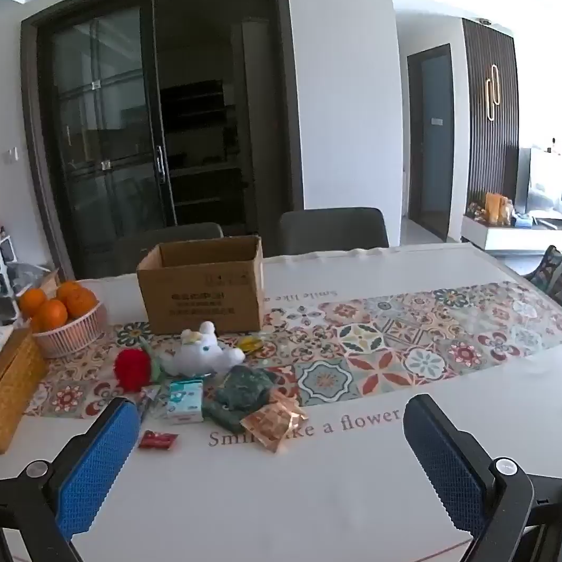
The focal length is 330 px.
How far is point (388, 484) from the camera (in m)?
0.337
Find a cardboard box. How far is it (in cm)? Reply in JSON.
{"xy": [197, 281], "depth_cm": 58.5}
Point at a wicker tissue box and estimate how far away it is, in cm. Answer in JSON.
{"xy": [3, 393], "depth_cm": 40.8}
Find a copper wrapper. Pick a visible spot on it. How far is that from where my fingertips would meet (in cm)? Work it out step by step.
Where the fingertips would meet: pixel (273, 394), depth ≈ 12.9 cm
Copper wrapper: pixel (270, 424), depth ≈ 41.4 cm
Forward = object depth - fingertip depth = 41.4 - 12.9 = 28.5 cm
Right of the fingertips ≈ -0.1 cm
Down from the fingertips ≈ 12.2 cm
Distance = √(forward² + right² + down²) = √(28.5² + (-0.1)² + 12.2²) = 31.0 cm
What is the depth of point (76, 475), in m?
0.065
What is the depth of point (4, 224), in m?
1.545
